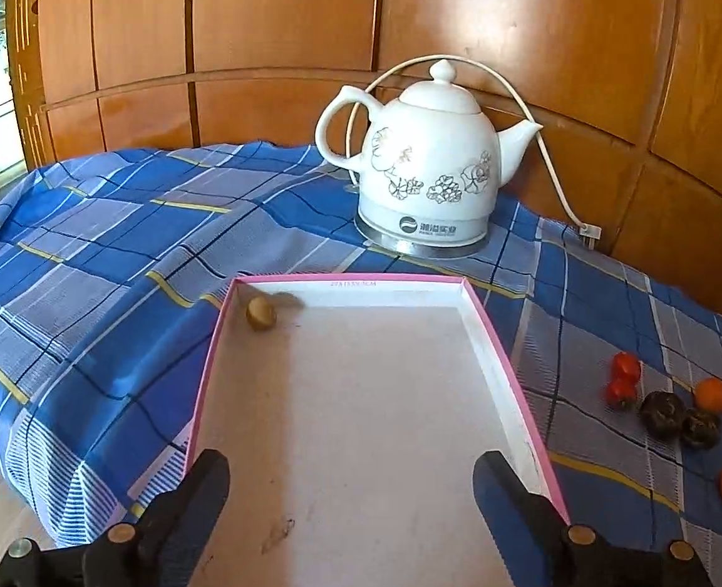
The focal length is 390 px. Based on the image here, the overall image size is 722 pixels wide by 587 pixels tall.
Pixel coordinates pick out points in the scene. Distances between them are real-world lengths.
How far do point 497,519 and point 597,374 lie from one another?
9.77 inches

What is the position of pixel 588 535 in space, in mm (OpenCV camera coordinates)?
(52, 52, 62)

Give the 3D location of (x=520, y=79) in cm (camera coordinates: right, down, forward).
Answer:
(20.9, -29.3, 42.5)

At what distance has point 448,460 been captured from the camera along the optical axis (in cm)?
20.5

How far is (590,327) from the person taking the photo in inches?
12.70

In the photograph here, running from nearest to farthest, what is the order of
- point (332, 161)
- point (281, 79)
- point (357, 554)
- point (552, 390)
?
1. point (357, 554)
2. point (552, 390)
3. point (332, 161)
4. point (281, 79)

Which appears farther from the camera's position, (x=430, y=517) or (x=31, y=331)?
(x=31, y=331)

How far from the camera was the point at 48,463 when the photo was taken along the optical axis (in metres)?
0.17

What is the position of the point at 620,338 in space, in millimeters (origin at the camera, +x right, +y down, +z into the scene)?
(257, 35, 317)

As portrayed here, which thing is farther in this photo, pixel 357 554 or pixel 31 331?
pixel 31 331

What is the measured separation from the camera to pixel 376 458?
8.03 inches

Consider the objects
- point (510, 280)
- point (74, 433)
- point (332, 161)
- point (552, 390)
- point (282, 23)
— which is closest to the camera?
point (74, 433)

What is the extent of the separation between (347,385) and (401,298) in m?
0.10

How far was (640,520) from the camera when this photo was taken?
16.6 cm

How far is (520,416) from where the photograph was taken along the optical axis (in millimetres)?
206

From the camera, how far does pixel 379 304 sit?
0.31 m

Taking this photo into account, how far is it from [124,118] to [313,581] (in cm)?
99.7

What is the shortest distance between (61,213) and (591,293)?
2.487 ft

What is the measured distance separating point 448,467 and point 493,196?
283mm

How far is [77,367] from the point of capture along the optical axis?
22.3 centimetres

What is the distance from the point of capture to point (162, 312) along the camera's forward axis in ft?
0.96

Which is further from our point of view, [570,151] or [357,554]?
[570,151]

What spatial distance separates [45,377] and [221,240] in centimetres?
21.4
